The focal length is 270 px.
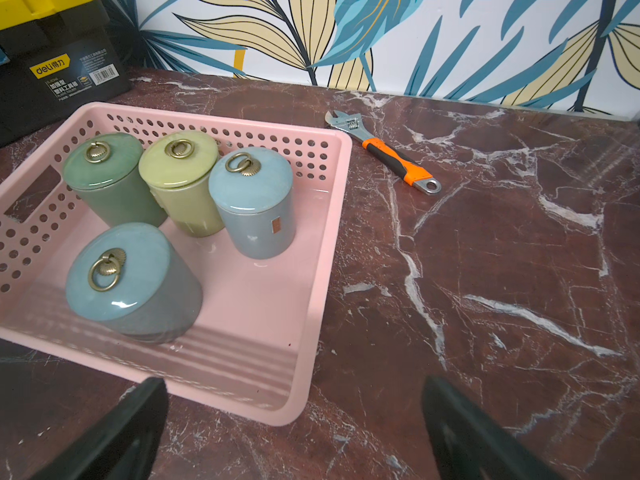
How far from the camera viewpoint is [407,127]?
43.1cm

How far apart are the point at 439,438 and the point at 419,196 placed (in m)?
0.304

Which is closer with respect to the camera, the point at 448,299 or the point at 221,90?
the point at 448,299

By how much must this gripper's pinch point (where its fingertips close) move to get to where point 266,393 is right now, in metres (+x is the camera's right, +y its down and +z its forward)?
(-0.039, 0.076, 0.140)

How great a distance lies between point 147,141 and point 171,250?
0.702ft

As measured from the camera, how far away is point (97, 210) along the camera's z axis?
0.269m

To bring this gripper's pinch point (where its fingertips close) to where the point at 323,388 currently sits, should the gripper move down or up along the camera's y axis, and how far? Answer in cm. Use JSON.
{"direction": "down", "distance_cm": 7.3}

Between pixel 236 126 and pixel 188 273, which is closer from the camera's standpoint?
pixel 188 273

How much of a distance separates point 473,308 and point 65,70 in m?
0.646

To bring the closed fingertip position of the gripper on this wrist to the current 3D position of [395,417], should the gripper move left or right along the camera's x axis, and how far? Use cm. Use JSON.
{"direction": "right", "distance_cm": 7.1}

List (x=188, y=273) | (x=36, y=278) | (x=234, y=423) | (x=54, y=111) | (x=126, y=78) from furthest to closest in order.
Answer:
(x=126, y=78)
(x=54, y=111)
(x=36, y=278)
(x=188, y=273)
(x=234, y=423)

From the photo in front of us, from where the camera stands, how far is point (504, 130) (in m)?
0.431

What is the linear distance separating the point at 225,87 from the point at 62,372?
0.458m

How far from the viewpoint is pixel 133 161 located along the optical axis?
257mm

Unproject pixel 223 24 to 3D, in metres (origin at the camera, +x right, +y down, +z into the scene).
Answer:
(-0.174, -0.359, 0.461)

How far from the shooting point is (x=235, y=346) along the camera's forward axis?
10.02 inches

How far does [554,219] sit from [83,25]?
686 mm

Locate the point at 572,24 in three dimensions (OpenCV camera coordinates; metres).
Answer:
(0.344, -0.276, 0.405)

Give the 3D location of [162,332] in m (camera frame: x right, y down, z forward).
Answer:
(-0.144, 0.078, 0.232)

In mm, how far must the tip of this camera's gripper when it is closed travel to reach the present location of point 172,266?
164

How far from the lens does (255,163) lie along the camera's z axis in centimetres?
24.2

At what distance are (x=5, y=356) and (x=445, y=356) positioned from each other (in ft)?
1.406

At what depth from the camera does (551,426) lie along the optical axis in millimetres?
242

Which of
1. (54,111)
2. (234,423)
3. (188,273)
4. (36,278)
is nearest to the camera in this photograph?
(234,423)

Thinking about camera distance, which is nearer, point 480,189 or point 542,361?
point 542,361

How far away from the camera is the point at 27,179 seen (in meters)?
0.254

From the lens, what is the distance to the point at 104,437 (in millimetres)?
63
